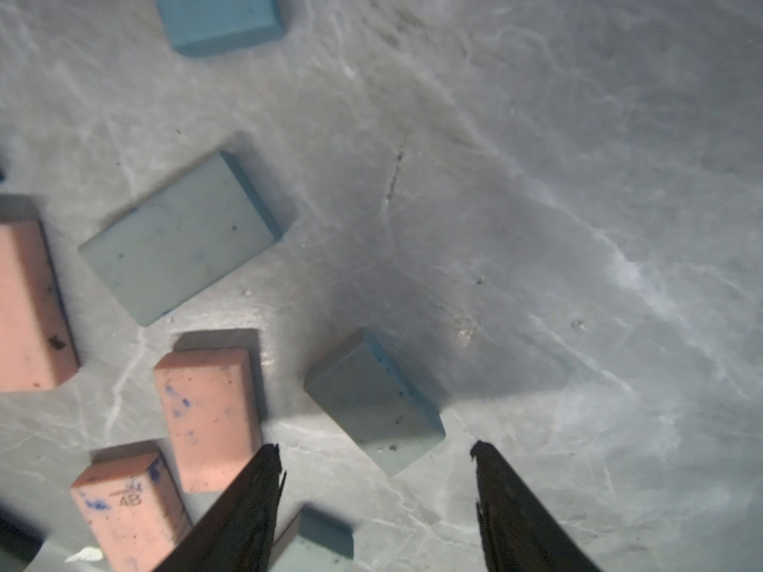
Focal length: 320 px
Q: If I drag the grey eraser at <371, 401> straight toward the pink eraser at <210, 416>, which way does it move in the image, left or right?
A: Left
Q: Suppose a check flags an error unless the pink eraser at <210, 416> sits left of the gripper from the camera's view. Would the check pass?
A: Yes
